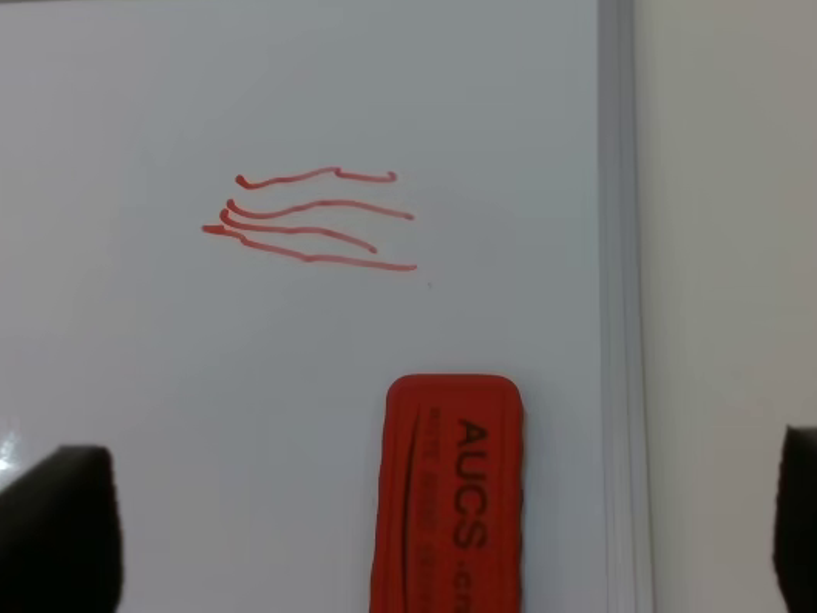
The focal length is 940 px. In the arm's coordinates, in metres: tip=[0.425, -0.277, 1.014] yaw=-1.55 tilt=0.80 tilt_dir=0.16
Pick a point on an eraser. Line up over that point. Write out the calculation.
Eraser: at (450, 488)
Spot straight below the gripper: (503, 582)
Error right in the picture ~ -0.019 m
Error up in the picture ~ 0.035 m
Picture right, in the arm's axes = (cos(yaw), sin(yaw)) = (cos(-1.55), sin(-1.55)) = (0.021, -1.000)
Picture up, in the arm's axes = (-sin(yaw), cos(yaw)) = (1.000, 0.021)
Move = error right * picture right + error up * picture up = -0.019 * (0.021, -1.000) + 0.035 * (1.000, 0.021) = (0.035, 0.020) m
New position = tip + move = (0.425, -0.277) + (0.035, 0.020) = (0.460, -0.257) m
Length of the move = sqrt(0.035**2 + 0.020**2) = 0.040 m
Lined up already (within 0.02 m)? 0.040 >= 0.02, so no
